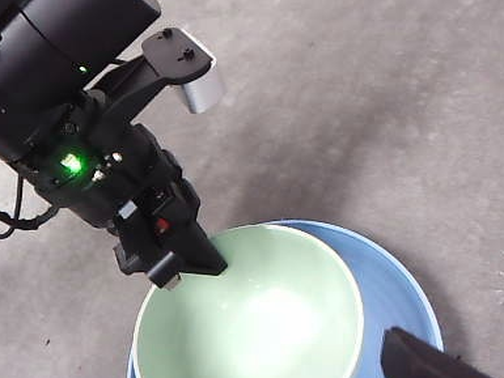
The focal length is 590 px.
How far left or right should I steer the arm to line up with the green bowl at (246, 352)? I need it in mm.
52 millimeters right
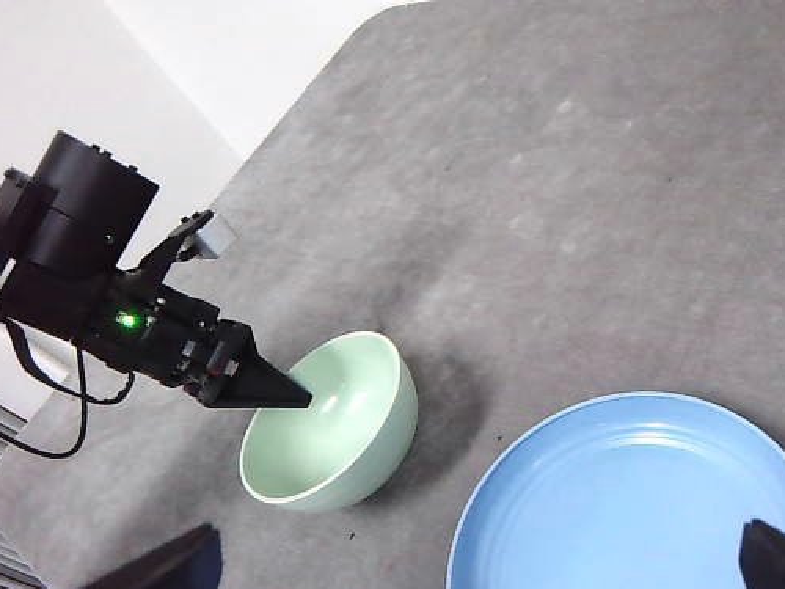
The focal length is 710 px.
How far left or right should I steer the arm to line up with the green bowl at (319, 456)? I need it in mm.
119 millimeters left
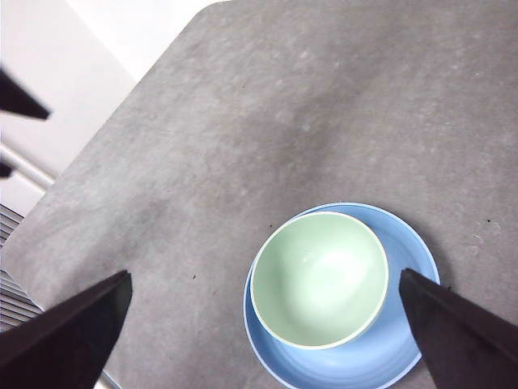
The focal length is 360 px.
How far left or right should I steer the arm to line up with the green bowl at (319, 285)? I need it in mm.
58 millimeters right
